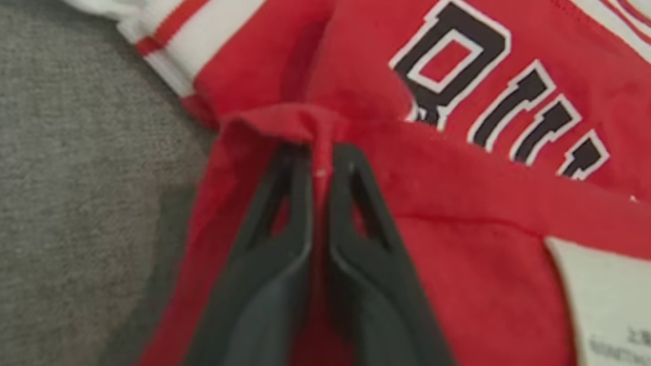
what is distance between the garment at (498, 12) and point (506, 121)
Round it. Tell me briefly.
Just about 3 centimeters.
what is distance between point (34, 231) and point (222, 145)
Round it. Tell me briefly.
Just about 4 centimeters.
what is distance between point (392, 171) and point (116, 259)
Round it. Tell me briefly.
Just about 5 centimeters.
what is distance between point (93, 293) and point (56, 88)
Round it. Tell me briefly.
Just about 4 centimeters.
